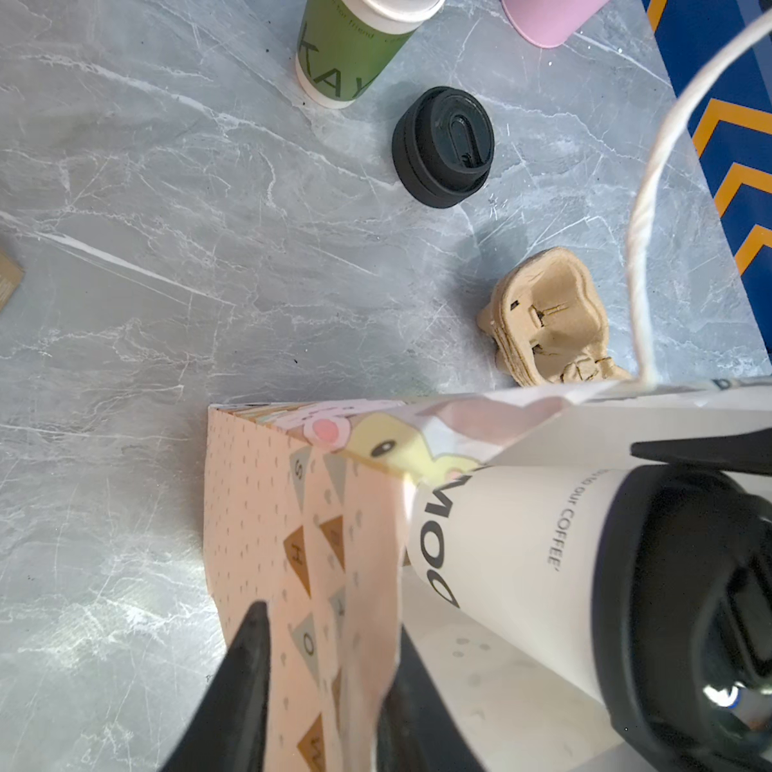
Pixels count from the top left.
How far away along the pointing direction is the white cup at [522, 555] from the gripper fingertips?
2.0 inches
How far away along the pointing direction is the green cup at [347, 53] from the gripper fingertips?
12.1 inches
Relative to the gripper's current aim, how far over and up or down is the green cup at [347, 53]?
right: 0.7 inches, up: 5.6 inches
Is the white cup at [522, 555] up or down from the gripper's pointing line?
down
